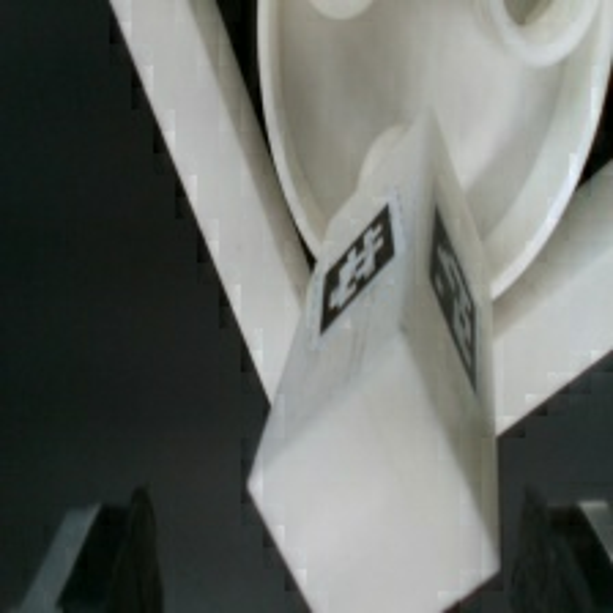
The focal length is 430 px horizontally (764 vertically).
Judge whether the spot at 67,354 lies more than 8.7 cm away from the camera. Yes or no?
yes
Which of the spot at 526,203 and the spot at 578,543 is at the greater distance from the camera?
the spot at 526,203
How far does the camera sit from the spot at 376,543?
8.2 cm
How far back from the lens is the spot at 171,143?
13.4 cm
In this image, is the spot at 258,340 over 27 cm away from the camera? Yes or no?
no
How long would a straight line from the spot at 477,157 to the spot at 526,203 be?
1.8 cm
